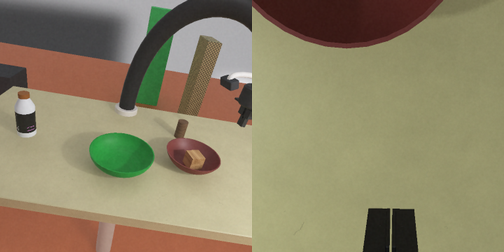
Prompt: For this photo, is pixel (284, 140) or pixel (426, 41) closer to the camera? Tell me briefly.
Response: The nearer one is pixel (426, 41).

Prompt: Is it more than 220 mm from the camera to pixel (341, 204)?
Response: yes

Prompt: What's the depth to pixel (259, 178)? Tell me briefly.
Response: Pixel (259, 178) sits about 273 mm away.

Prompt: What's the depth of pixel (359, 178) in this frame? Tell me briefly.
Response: Close to 268 mm.

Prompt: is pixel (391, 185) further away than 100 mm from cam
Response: yes

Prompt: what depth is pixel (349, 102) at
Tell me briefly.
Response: Around 242 mm.

